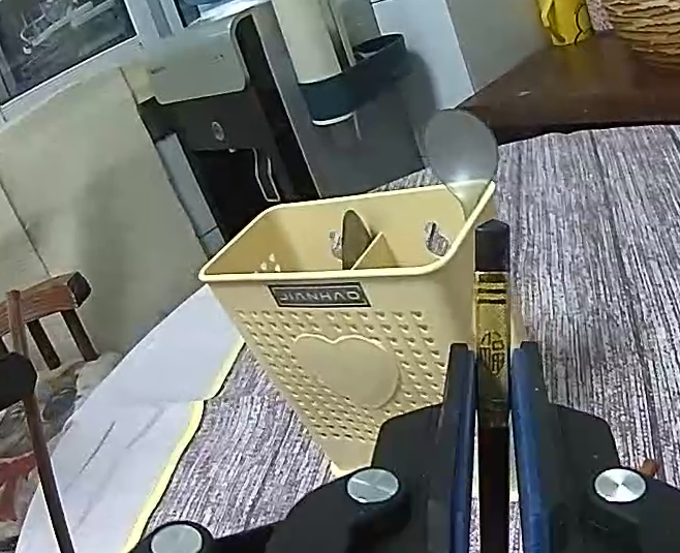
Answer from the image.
- farther of the surface at (677, 452) and the surface at (137, 181): the surface at (137, 181)
- sensor-to-surface at (16, 83) distance: 101.7 centimetres
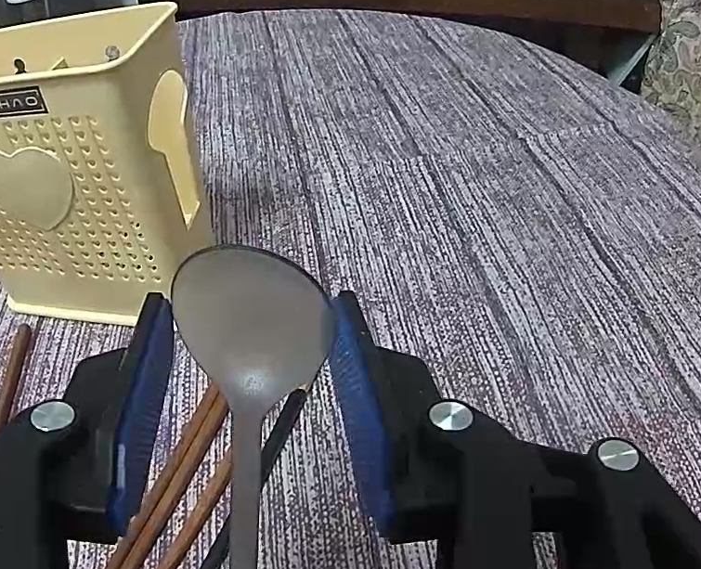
- farther of the surface at (210, 481) and the surface at (598, 353): the surface at (598, 353)
- sensor-to-surface at (645, 271) distance: 29.6 centimetres
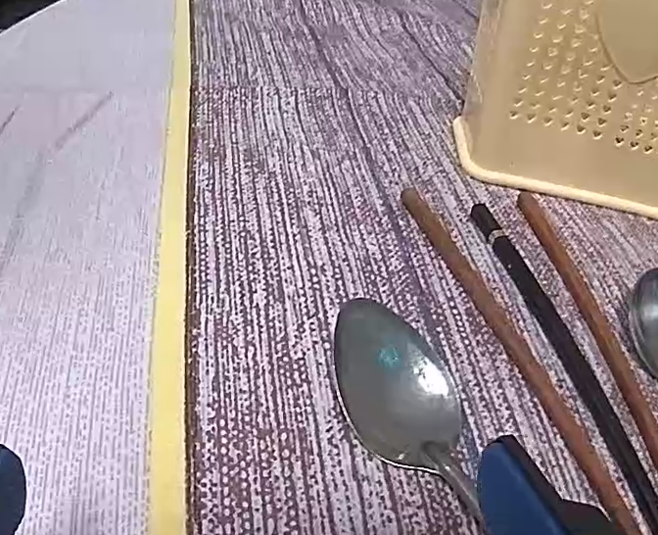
- farther of the surface at (211, 214) and the surface at (175, 2): the surface at (175, 2)
- sensor-to-surface at (646, 0) distance: 21.4 centimetres
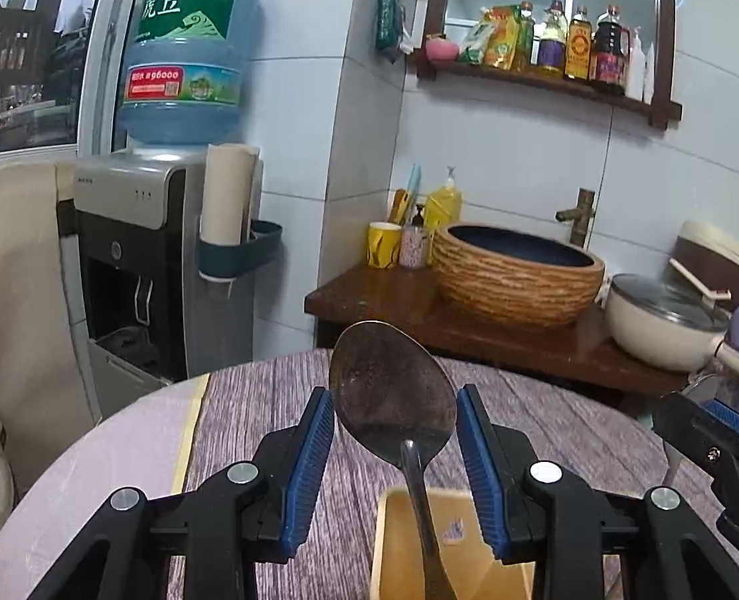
- farther of the surface at (210, 312) and the surface at (427, 30): the surface at (427, 30)
- sensor-to-surface at (398, 40) distance: 76.7 centimetres
